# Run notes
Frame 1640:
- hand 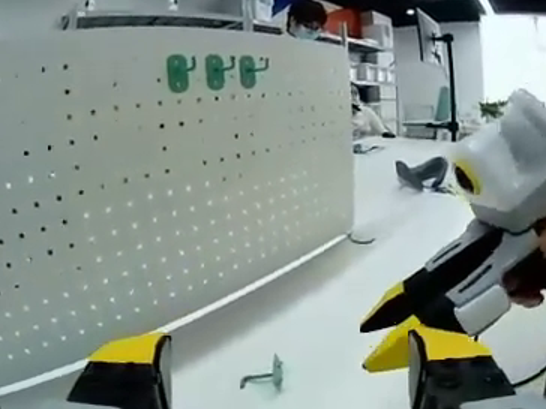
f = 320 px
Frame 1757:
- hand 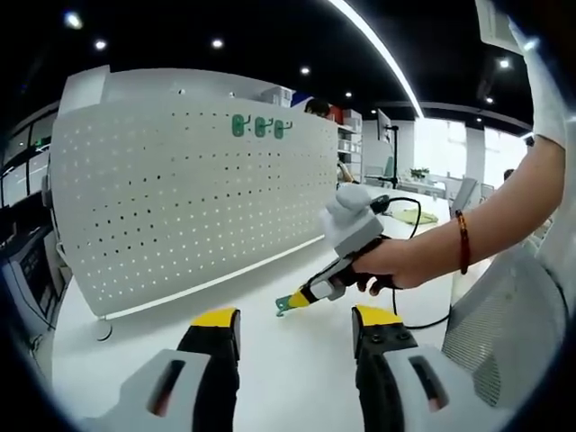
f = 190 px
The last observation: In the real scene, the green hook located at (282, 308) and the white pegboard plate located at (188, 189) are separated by 0.255 meters, point to point.
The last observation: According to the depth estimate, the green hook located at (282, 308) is 0.288 meters from the camera.
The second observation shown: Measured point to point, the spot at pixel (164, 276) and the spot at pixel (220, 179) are 0.214 meters apart.
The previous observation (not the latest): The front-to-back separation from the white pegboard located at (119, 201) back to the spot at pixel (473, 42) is 3.669 meters.
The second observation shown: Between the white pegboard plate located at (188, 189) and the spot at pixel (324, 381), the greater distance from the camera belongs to the white pegboard plate located at (188, 189).
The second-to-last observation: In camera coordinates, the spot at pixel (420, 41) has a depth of 1.608 meters.
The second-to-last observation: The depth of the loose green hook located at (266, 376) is 0.302 meters.
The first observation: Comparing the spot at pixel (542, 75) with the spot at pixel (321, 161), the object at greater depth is the spot at pixel (542, 75).
